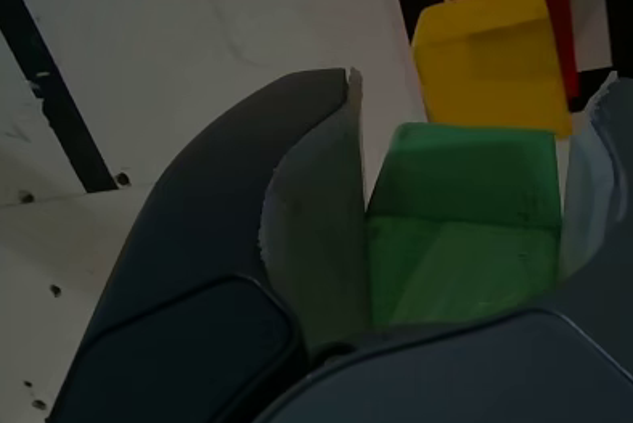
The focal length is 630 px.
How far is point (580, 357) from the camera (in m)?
0.057
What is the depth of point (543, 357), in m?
0.057
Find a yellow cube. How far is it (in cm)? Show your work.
Position in the image: (485, 61)
Edge pixels: (423, 87), (557, 57)
Size in the image = sqrt((557 - 423)^2 + (87 - 57)^2) = 137 px
True size: about 4.0 cm
Depth = focal length * true size / size in the image = 630 * 4.0 / 137 = 18.4 cm
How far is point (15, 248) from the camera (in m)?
0.366
